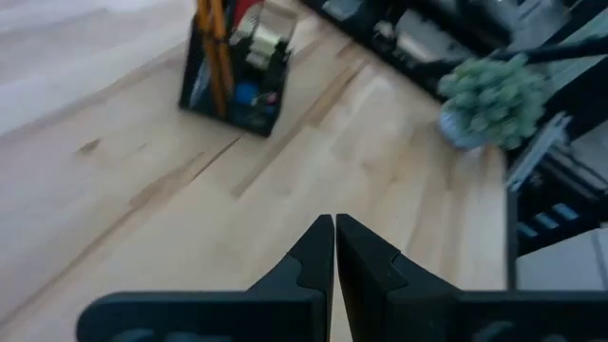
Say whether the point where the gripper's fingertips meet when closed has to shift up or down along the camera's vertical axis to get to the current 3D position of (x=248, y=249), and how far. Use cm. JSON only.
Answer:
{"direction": "down", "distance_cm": 4.9}

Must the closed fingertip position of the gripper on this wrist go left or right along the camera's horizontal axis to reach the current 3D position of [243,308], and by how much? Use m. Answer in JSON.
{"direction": "left", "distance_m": 0.017}

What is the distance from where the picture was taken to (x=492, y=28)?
75.1 cm

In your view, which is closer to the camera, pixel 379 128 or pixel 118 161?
pixel 118 161

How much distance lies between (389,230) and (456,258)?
0.324 feet

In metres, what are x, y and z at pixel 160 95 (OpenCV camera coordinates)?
(-0.159, -0.085, 0.332)

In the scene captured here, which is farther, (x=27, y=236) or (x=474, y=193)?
(x=474, y=193)

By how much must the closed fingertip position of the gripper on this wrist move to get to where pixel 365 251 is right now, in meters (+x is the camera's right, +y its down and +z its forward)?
(0.004, 0.000, -0.034)

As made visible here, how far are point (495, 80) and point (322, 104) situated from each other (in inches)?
9.86

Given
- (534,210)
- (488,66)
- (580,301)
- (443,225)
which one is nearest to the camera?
(580,301)

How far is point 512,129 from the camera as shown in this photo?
449 mm

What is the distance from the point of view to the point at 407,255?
1.141 ft

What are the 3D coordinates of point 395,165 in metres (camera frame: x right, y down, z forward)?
(0.124, -0.011, 0.430)

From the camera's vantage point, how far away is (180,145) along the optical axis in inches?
12.10

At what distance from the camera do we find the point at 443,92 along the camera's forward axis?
48.9cm

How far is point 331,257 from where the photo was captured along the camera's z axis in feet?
0.237

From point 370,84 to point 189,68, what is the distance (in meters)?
0.317

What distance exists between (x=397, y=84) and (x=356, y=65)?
0.285 ft

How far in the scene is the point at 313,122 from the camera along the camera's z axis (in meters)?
0.410

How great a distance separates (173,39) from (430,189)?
0.398 m

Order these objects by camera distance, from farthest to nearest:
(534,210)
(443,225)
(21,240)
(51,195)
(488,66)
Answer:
(534,210) > (488,66) > (443,225) > (51,195) > (21,240)

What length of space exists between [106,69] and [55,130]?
9.3 cm

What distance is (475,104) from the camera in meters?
0.454

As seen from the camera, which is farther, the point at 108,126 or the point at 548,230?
the point at 548,230

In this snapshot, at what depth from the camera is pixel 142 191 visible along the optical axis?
0.267 meters

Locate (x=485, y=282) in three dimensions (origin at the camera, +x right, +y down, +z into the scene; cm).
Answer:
(22.0, 13.3, 37.3)

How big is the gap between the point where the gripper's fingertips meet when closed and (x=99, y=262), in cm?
20.3
